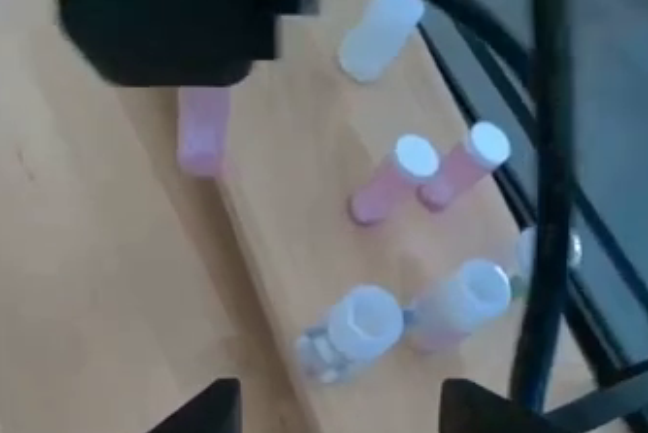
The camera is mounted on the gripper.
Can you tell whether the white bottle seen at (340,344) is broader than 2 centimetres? Yes.
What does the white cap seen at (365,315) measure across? 3.6 centimetres.
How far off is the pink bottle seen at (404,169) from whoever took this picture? 33.1 centimetres.
